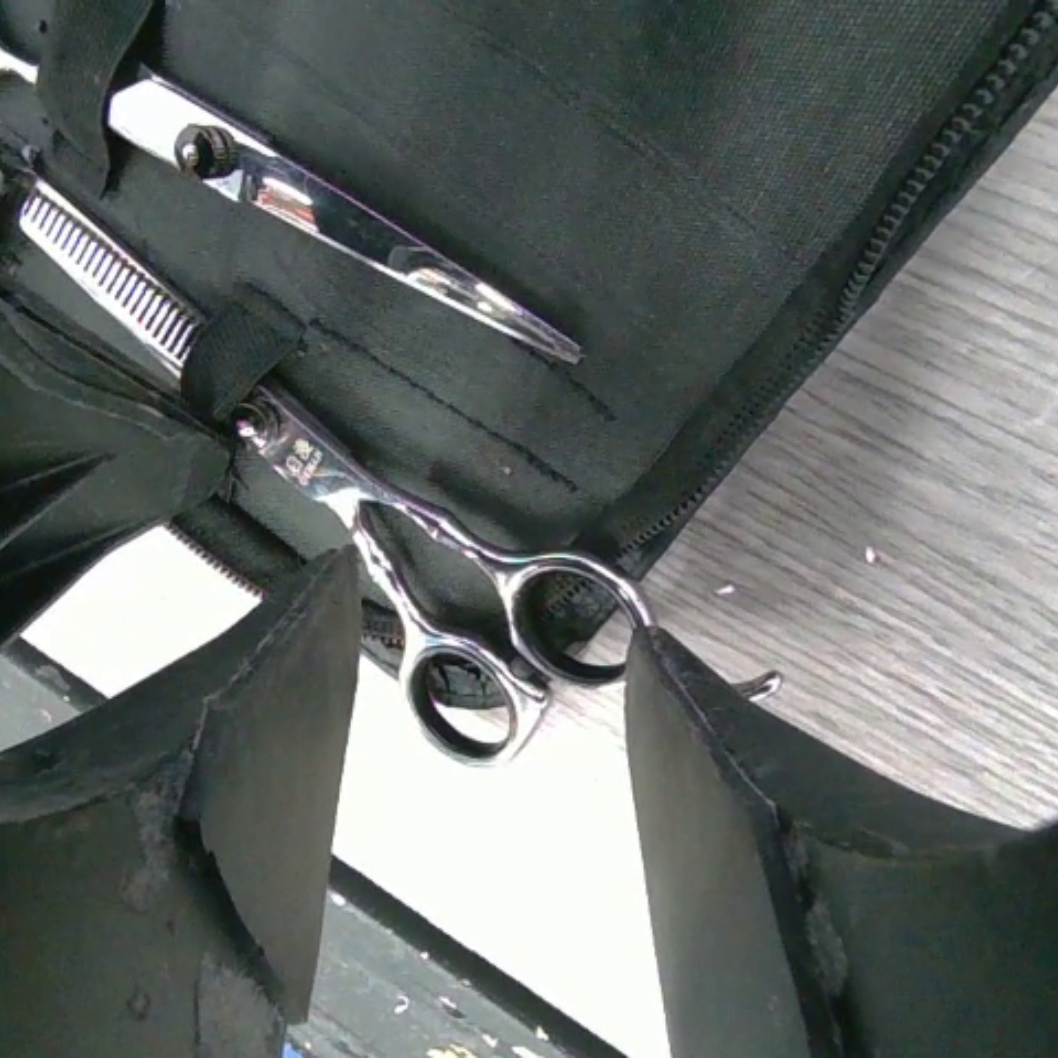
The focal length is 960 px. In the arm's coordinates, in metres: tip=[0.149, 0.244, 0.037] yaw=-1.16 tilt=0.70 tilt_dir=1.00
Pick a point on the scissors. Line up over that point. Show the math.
Scissors: pixel (175, 126)
Spot straight below the gripper: (525, 602)
Gap right in the picture ≈ -0.065 m
Gap up in the picture ≈ 0.077 m
Picture right, in the arm's axes = (cos(yaw), sin(yaw)) = (cos(-1.16), sin(-1.16)) = (0.399, -0.917)
Picture up, in the arm's axes = (-sin(yaw), cos(yaw)) = (0.917, 0.399)
Move = gap right × picture right + gap up × picture up = -0.065 × (0.399, -0.917) + 0.077 × (0.917, 0.399) = (0.045, 0.090) m
Target = tip + move = (0.149, 0.244) + (0.045, 0.090) = (0.194, 0.334) m
Distance to move = √(0.045² + 0.090²) = 0.101 m
Lined up before moving (within 0.02 m)? 0.101 ≥ 0.02, so no
